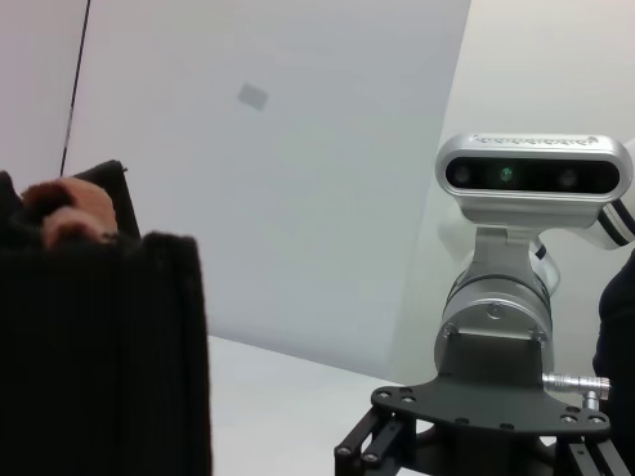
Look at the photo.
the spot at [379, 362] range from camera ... 86.4cm
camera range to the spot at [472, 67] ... 147.1cm
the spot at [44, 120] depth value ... 82.0cm
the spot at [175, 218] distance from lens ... 87.0cm
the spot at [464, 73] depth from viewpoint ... 147.5cm
